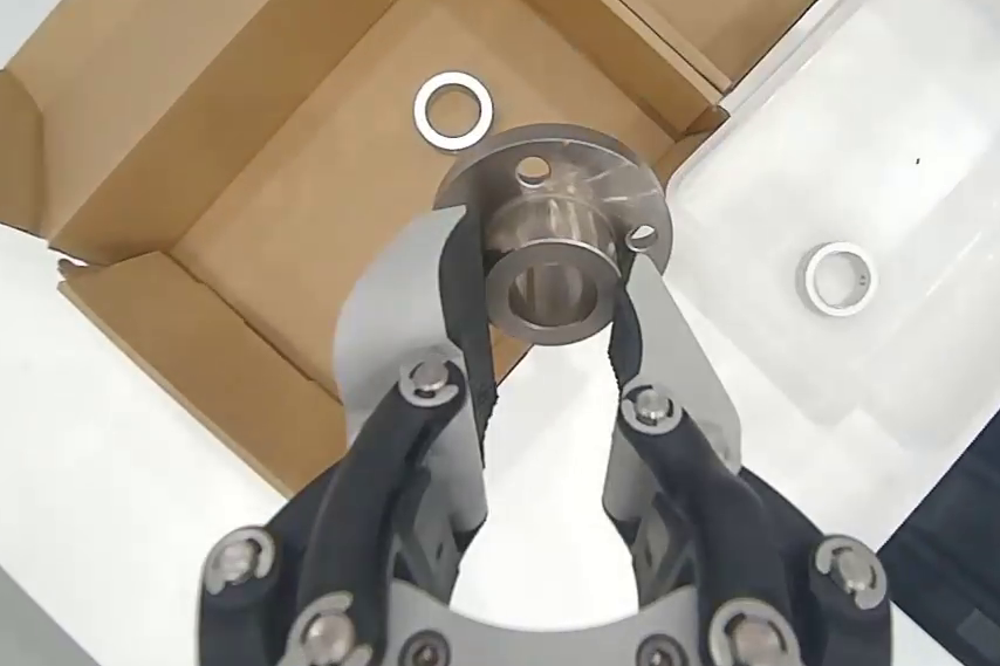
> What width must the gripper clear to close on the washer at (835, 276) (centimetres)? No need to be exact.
around 5 centimetres
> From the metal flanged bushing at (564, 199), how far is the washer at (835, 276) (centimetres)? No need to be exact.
around 32 centimetres
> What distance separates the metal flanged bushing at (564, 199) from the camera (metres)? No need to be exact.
around 0.12 metres
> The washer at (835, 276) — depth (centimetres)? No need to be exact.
around 37 centimetres
